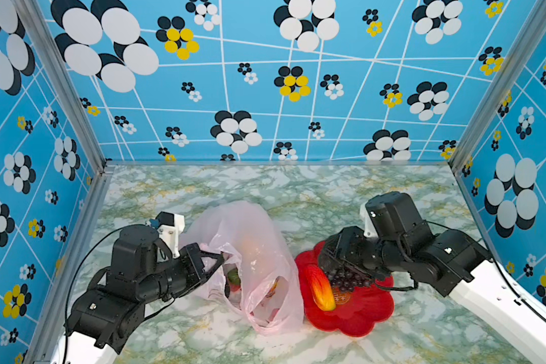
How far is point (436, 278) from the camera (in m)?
0.498
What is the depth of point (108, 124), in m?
1.163
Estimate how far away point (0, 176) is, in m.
0.808
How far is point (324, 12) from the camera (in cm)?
90.6
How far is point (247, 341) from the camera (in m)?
0.868
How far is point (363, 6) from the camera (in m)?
0.891
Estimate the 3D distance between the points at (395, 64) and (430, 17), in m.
0.131
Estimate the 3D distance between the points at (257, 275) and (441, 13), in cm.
76.4
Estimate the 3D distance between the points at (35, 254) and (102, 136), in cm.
43.2
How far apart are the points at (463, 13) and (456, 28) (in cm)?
3.3
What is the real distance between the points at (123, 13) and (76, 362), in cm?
78.4
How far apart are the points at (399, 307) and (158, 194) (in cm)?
74.7
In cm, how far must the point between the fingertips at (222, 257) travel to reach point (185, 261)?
10.3
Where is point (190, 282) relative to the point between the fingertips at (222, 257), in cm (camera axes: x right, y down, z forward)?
-4.5, 2.7, -9.1
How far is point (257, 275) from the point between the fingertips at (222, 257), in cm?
13.7
